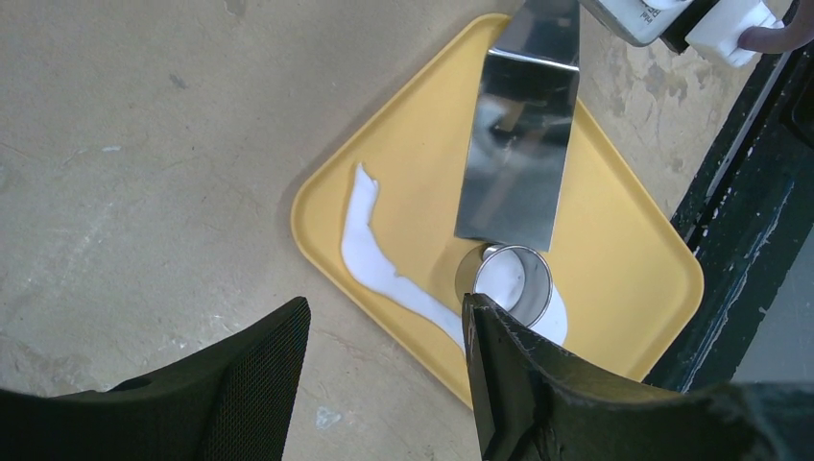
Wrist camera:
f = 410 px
The sideways correction needed to align the end effector with the yellow tray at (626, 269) is 18.8cm right.
